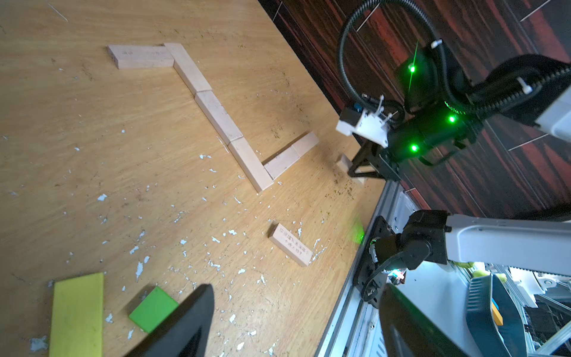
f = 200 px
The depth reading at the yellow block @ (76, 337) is 15.9 centimetres.
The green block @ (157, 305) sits 17.5 centimetres from the gripper's fingertips.
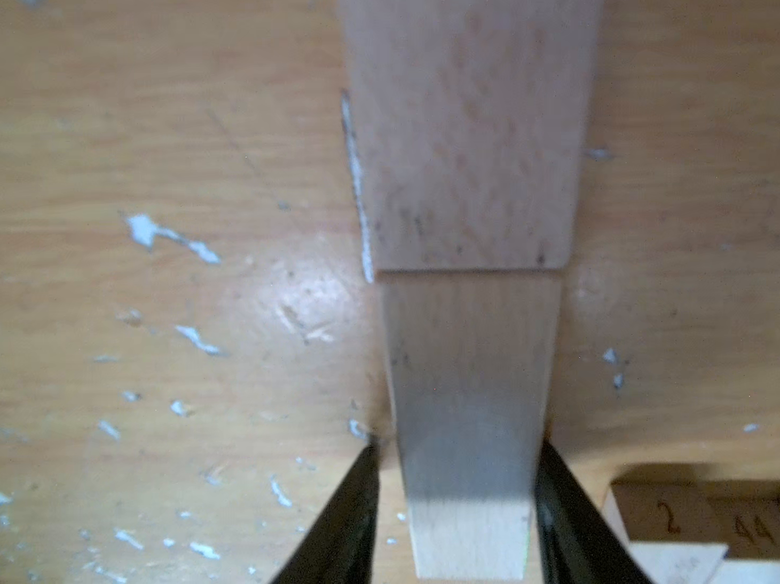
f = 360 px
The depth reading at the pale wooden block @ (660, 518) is 8.9 centimetres.
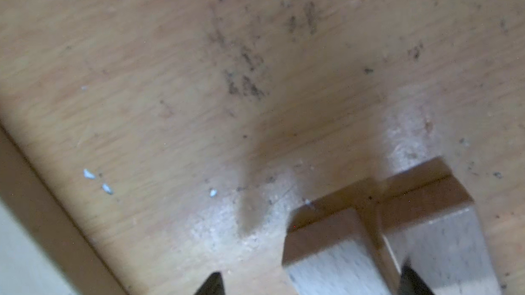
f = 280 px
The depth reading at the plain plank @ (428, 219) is 8.6 centimetres.
